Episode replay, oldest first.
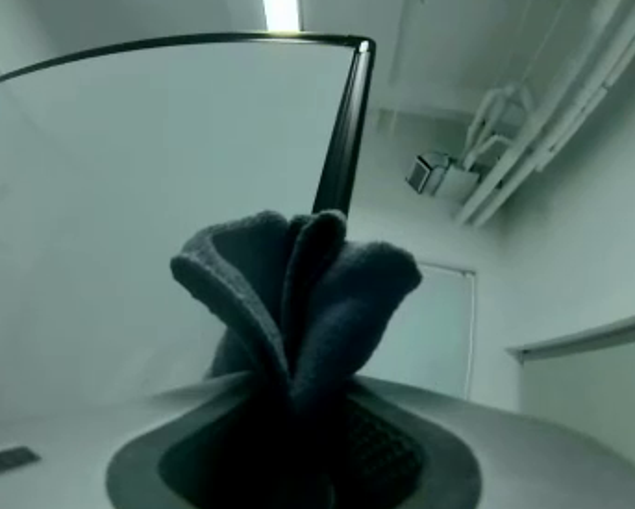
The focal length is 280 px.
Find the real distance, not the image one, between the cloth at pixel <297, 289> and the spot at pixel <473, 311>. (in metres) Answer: 2.35
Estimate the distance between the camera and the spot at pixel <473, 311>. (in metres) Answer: 2.05
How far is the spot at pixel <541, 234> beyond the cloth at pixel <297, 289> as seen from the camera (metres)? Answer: 1.68
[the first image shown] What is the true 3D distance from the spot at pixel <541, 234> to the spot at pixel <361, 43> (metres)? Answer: 2.23
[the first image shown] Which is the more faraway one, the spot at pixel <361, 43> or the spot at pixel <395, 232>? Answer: spot at pixel <395, 232>
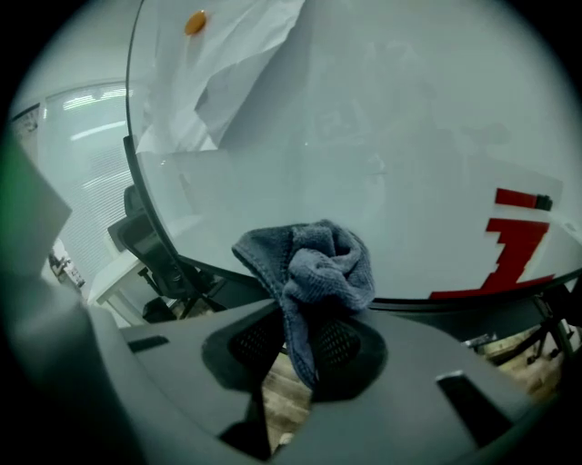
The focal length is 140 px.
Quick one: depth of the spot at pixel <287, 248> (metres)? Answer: 0.10
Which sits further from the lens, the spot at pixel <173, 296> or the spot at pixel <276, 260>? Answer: spot at pixel <173, 296>
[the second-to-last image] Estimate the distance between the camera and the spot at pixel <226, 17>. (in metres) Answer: 1.82
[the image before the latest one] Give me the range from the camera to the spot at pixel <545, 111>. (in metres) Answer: 1.20
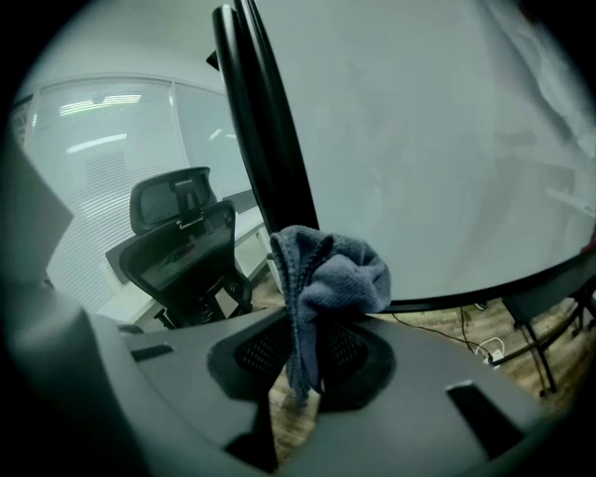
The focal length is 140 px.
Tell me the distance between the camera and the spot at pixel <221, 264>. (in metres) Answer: 0.64
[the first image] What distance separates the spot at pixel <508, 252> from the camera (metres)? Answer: 2.16
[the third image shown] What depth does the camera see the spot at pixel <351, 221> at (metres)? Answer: 0.09
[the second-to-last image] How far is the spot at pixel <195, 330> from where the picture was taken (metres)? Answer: 0.05
